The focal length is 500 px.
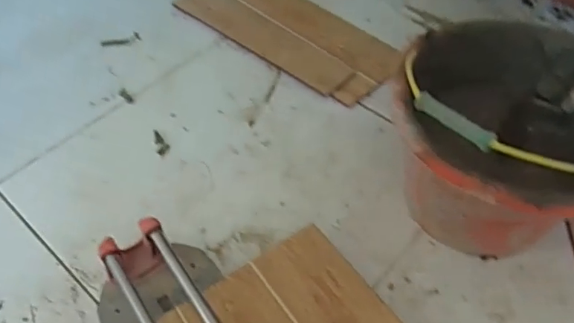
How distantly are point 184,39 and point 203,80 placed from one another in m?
0.131

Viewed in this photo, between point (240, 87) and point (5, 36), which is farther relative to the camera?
point (5, 36)

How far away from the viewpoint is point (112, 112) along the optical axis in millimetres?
810

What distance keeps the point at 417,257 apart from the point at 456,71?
252mm

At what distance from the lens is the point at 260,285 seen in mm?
581

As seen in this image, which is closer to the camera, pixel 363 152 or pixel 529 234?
pixel 529 234

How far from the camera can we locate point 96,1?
1004mm

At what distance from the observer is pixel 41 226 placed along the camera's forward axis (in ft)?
2.189

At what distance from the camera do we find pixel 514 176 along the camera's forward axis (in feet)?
1.629

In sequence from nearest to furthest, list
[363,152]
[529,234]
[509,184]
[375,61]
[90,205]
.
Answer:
[509,184] < [529,234] < [90,205] < [363,152] < [375,61]

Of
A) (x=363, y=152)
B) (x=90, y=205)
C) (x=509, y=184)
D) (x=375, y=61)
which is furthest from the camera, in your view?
(x=375, y=61)

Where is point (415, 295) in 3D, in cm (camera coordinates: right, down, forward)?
(15.7, 16.5, 62.2)

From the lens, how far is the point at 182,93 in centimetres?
82.7

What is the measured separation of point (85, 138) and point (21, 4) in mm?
424

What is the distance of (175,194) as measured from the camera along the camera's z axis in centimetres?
70.8

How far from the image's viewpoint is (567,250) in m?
0.657

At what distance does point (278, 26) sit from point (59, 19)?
0.438m

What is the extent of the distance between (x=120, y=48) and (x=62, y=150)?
0.859 feet

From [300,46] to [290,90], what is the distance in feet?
0.318

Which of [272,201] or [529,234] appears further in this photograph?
[272,201]

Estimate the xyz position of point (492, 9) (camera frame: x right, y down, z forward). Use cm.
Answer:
(41.0, -30.5, 102.9)

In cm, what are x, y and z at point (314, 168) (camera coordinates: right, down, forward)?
(4.0, 1.1, 74.7)

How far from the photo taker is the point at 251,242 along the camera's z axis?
65.8 cm
